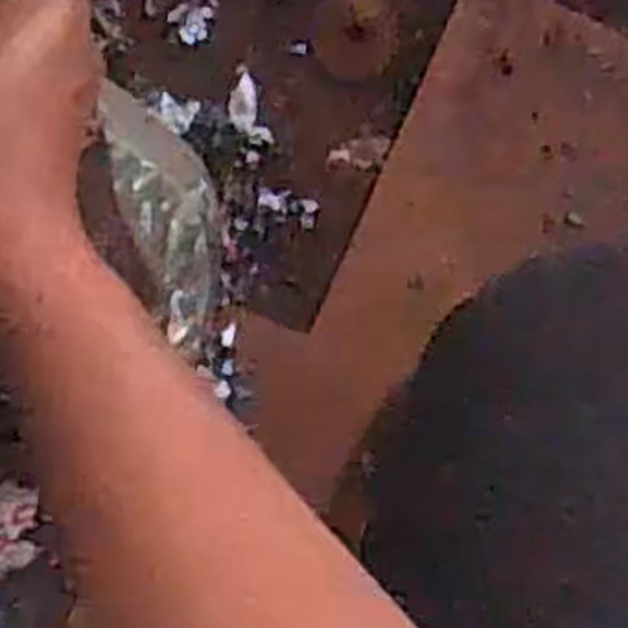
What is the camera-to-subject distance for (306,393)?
2.944ft

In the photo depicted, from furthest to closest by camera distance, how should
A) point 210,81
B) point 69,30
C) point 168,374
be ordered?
point 210,81 → point 69,30 → point 168,374

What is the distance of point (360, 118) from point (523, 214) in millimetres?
145

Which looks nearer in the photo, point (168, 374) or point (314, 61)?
point (168, 374)

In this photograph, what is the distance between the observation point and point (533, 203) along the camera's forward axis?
92.0 cm

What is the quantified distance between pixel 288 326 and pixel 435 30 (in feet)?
0.798

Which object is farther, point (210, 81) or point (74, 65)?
point (210, 81)

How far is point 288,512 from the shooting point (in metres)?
0.371

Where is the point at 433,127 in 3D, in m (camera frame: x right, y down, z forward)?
(0.089, -0.139, 0.909)

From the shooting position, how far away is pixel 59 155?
42.8cm

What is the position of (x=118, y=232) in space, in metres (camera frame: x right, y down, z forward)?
(-0.112, -0.047, 0.696)

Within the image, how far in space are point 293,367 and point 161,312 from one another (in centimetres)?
14.9

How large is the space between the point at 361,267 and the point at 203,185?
18.2 centimetres

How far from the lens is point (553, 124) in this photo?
0.912 meters

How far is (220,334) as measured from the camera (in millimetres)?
867

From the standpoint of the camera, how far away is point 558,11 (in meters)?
0.897

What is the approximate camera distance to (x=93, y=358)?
384mm

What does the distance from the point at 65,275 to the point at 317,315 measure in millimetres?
505

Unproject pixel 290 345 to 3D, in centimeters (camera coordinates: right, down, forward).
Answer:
(-1.8, 2.3, 89.1)

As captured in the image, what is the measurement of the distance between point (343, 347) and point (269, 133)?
6.53 inches

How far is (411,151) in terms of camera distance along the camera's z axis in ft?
2.987

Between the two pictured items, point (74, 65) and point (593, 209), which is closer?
point (74, 65)

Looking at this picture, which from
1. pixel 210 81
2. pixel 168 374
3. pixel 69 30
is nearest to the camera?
pixel 168 374
